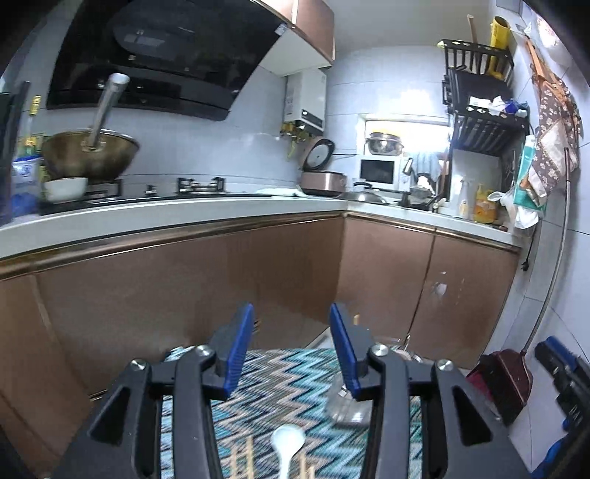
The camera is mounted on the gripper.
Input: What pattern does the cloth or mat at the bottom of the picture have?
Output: It has a zigzag pattern in blue, white and dark tones.
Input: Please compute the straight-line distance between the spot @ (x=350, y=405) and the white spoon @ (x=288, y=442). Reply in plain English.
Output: Measured point to point, the spot @ (x=350, y=405) and the white spoon @ (x=288, y=442) are 11.7 cm apart.
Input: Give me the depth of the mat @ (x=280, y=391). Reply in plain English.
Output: The range from the camera to the mat @ (x=280, y=391) is 38.2 cm.
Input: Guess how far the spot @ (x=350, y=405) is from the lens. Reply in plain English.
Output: The range from the camera to the spot @ (x=350, y=405) is 28.7 cm.
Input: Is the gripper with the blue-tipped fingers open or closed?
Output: It is open.
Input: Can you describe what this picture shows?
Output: A gripper with blue-tipped fingers is in a kitchen with brown cabinets, a long counter holding a wok and other cookware, and a black range hood above.
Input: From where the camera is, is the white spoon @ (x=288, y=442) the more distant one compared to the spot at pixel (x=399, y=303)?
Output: no
